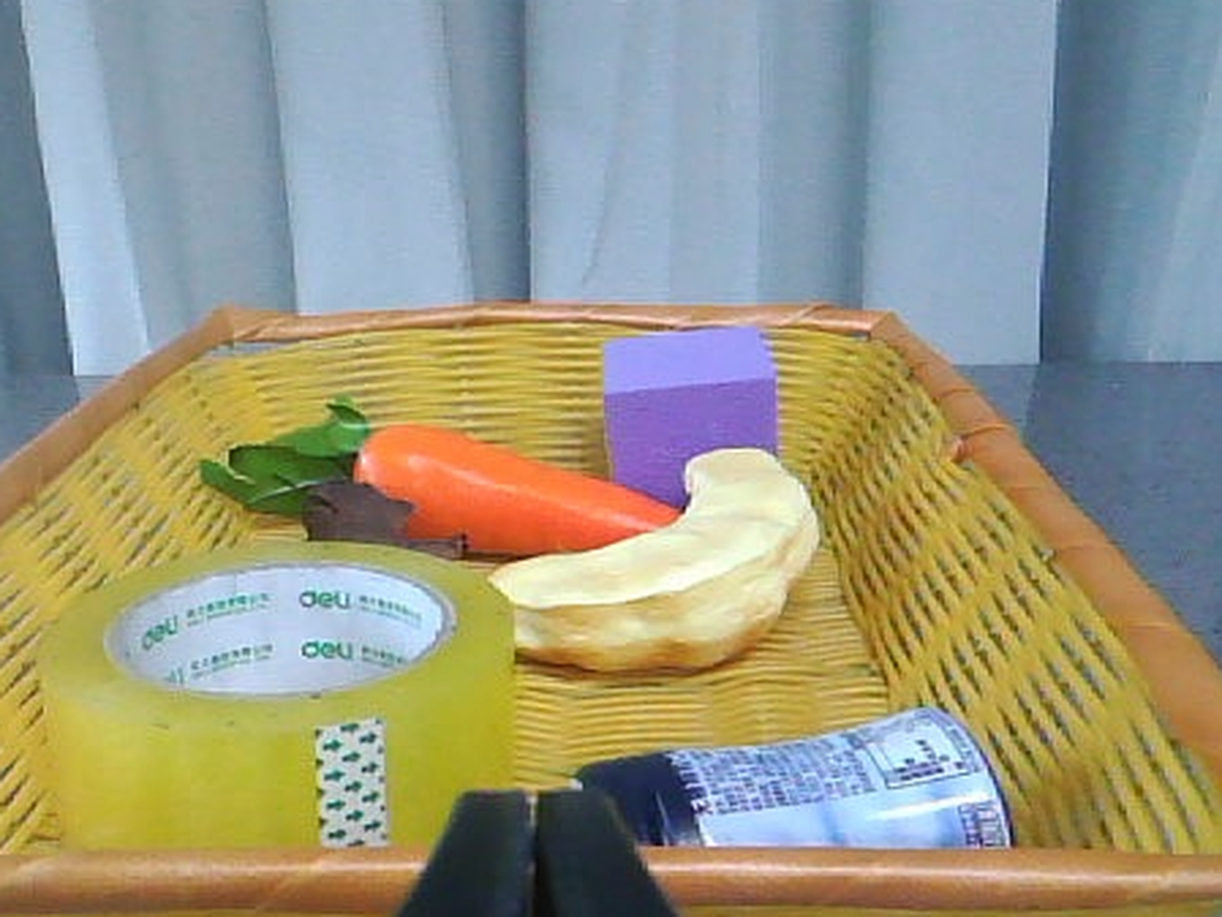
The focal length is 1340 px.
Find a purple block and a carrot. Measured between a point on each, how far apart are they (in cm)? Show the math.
Purple block: pixel (687, 412), depth ~ 45.2 cm
Carrot: pixel (515, 491), depth ~ 45.1 cm
Difference across the image ~ 6.4 cm
Depth difference = 45.2 - 45.1 = 0.1 cm
Distance = sqrt(difference across the image**2 + depth difference**2) = sqrt(6.4**2 + 0.1**2) = 6.4 cm
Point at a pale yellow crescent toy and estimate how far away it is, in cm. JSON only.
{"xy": [676, 572], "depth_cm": 37.4}
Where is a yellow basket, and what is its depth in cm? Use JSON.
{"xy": [1027, 523], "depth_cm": 34.0}
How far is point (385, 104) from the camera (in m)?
0.672
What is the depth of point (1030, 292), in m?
0.700
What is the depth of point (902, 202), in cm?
68.2
